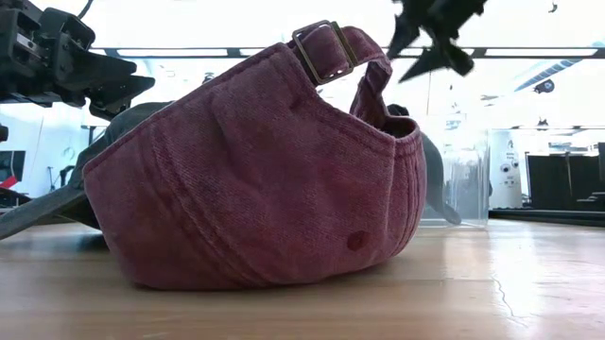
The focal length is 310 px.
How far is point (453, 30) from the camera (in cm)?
43.1
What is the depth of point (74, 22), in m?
0.384
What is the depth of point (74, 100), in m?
0.393
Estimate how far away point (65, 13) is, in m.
0.374
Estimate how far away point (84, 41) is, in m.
0.407
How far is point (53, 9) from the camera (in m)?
0.375
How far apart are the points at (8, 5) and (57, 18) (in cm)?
6.9
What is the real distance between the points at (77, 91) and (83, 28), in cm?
8.5
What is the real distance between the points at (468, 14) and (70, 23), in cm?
51.5
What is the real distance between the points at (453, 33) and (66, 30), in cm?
50.6
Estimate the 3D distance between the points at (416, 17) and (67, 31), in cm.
44.6
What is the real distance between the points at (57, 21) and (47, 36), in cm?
2.2
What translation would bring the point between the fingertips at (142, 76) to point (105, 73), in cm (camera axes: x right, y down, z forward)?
-2.7, 0.6, -2.9
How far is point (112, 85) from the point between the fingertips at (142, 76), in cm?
6.0
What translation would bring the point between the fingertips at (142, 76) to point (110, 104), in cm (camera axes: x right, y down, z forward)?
-5.4, 3.0, 2.3
